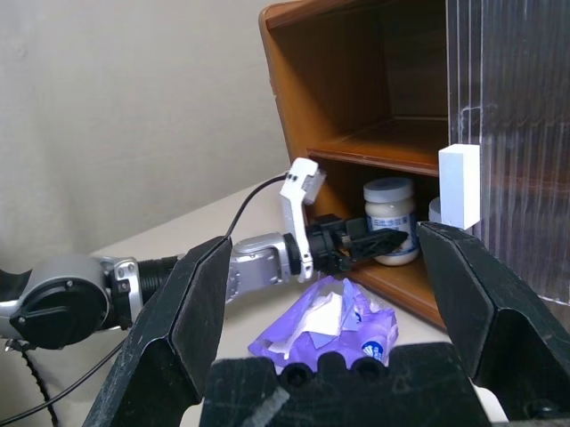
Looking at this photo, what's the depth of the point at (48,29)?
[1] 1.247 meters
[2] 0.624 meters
2
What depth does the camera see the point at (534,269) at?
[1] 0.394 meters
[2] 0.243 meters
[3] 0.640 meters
2
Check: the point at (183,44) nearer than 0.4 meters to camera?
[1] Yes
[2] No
2
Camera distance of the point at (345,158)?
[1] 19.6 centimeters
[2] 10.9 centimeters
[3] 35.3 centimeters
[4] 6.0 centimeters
3
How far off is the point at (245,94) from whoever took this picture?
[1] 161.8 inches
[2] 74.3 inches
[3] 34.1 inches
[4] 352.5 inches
3
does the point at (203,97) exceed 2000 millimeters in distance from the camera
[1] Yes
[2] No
2
